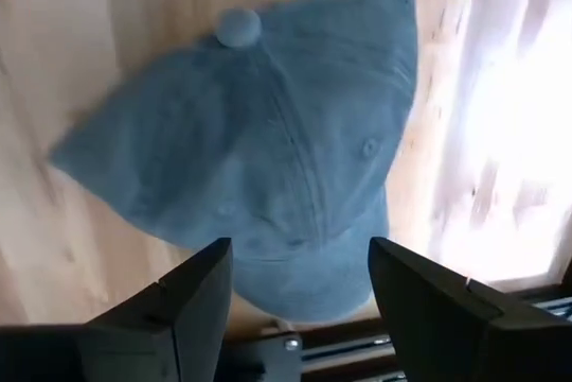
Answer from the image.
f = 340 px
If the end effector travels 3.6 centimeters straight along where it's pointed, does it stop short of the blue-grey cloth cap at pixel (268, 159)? Yes
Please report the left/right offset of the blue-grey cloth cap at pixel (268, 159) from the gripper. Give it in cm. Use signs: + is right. -1.4
